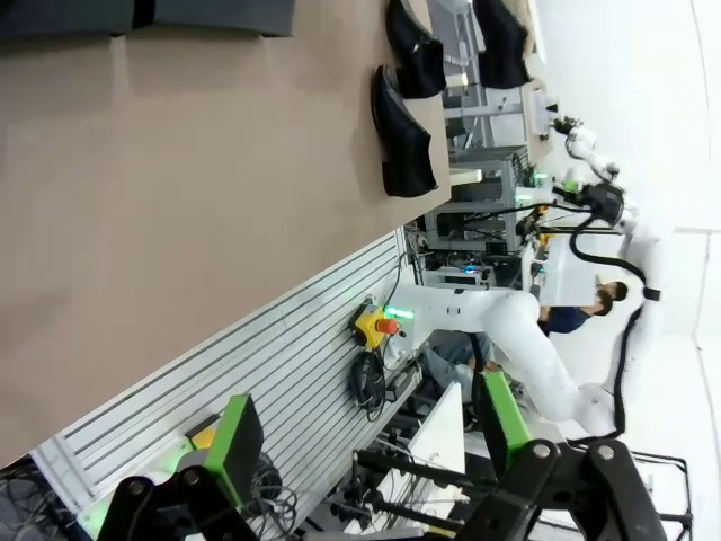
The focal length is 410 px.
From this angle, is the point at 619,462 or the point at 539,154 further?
the point at 539,154

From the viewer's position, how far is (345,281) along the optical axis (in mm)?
966

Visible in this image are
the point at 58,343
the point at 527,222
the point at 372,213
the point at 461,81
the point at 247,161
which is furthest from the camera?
the point at 527,222

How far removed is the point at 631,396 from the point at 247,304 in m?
0.88

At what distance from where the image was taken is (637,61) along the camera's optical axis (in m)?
2.96

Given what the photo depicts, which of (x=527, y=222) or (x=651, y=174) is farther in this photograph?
(x=651, y=174)

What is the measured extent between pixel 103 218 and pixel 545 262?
8.993ft

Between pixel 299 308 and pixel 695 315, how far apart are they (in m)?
4.74

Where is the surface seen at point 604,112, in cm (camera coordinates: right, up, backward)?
(241.6, 164.0, -335.2)

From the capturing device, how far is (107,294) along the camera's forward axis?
0.37 metres

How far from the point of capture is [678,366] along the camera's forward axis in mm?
3340

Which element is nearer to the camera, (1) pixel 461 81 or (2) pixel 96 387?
(2) pixel 96 387

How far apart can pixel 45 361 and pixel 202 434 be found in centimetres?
34.3

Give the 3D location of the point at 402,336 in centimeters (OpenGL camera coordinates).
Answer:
(11.3, -16.4, -111.7)

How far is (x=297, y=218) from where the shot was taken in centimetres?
61.6

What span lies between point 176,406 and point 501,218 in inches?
94.86

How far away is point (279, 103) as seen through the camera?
1.842 ft

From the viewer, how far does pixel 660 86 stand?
115.30 inches

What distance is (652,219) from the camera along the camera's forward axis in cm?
82.7

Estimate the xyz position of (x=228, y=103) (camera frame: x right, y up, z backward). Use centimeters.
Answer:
(-17.4, 22.7, -48.4)

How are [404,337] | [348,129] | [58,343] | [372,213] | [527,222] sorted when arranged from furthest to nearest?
[527,222] → [404,337] → [372,213] → [348,129] → [58,343]

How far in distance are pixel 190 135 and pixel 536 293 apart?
2.58m

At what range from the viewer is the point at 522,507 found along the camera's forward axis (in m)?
0.08
